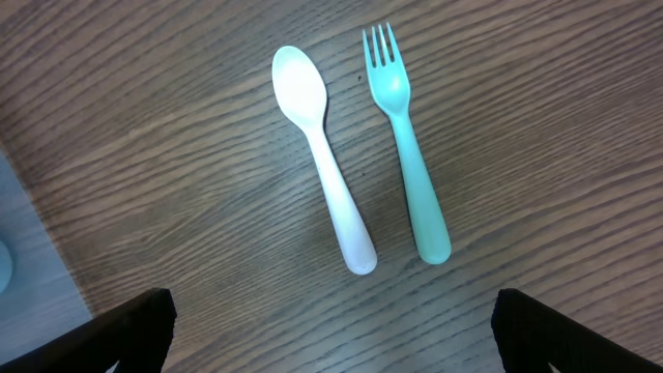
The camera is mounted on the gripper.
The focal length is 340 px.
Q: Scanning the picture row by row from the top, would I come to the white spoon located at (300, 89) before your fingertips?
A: Yes.
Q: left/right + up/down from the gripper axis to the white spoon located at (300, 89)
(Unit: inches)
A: Left: 0.7in; up: 1.4in.
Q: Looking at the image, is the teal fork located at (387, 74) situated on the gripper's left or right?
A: Right.
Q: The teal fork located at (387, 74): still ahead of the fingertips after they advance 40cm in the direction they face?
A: No.
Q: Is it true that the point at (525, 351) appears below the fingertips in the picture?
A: Yes.
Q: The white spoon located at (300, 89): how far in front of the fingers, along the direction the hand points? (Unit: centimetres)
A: ~15.3cm.
